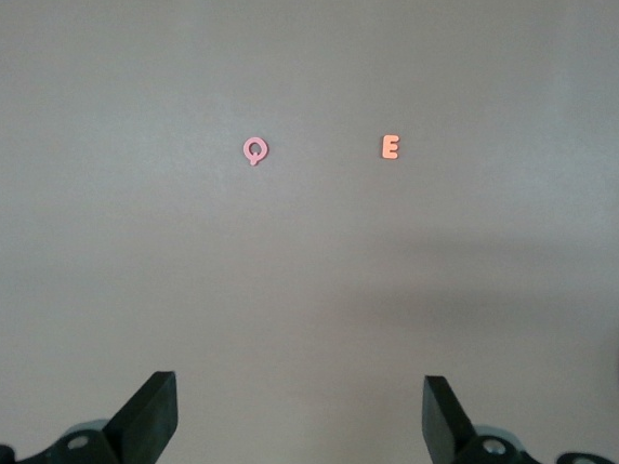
* **distance camera to pixel x=403, y=219:** 601mm.
* **pixel x=378, y=56 distance to camera:** 582mm.
* **viewer distance to pixel x=573, y=194:** 584mm.
* **viewer distance to pixel x=593, y=35:** 563mm.
* **estimated depth of pixel x=238, y=281:** 623mm.
